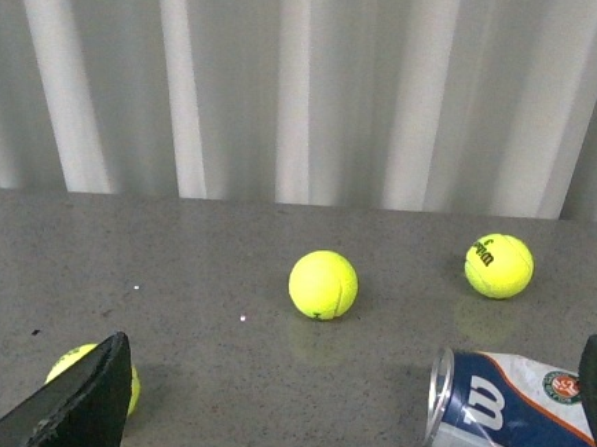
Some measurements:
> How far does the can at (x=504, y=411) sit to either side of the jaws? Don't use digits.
Right thirteen centimetres
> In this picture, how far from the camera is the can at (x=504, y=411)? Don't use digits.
Thirty-eight centimetres
